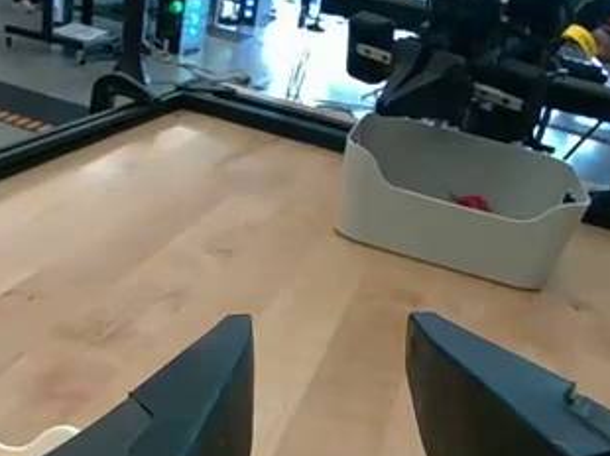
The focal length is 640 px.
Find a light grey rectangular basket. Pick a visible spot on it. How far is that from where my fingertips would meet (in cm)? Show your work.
Where the fingertips would meet: at (327, 352), depth ≈ 11.0 cm
Light grey rectangular basket: at (414, 164), depth ≈ 60.7 cm
Ahead = object depth − fingertip depth = 60.7 − 11.0 = 49.7 cm
Right of the fingertips ≈ 12.9 cm
Down from the fingertips ≈ -9.3 cm
Straight-line distance = √(ahead² + right² + down²) = √(49.7² + 12.9² + (-9.3)²) = 52.2 cm
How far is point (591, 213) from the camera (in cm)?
68.6
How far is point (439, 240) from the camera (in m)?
0.506
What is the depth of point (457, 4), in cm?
52.8
